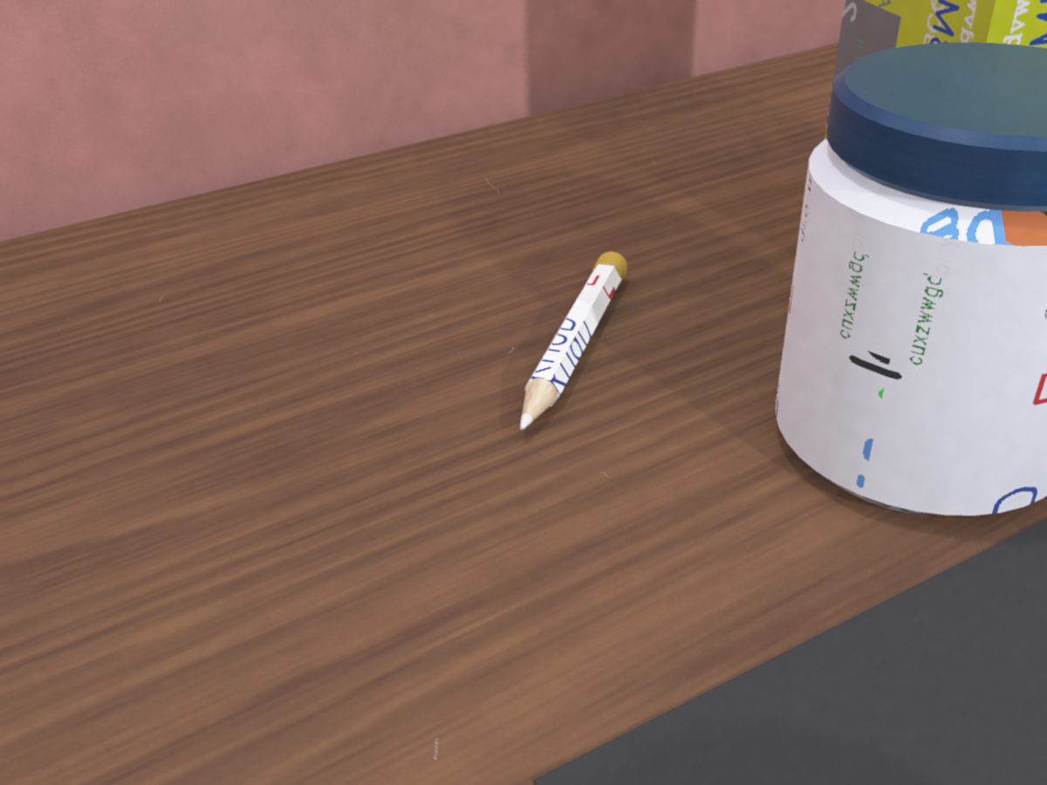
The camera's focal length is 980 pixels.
Prompt: How far does the pencil at (572, 337) lie from the point of view of this shot? Use a full sentence.
Response: Looking through the camera, the pencil at (572, 337) is about 11.5 in away.

Prompt: Would you say point (770, 385) or point (868, 65) is farther from the camera? Use a full sentence.
Response: In terms of distance to the camera, between point (770, 385) and point (868, 65) the larger belongs to point (770, 385).

Prompt: does point (698, 742) exceed 20 in in distance from the camera
(Y/N)
Response: N

Prompt: Of the two, point (681, 3) and point (130, 343), which is closest to the camera? Use a full sentence.
Response: From the camera's viewpoint, the closer of point (681, 3) and point (130, 343) is point (130, 343).

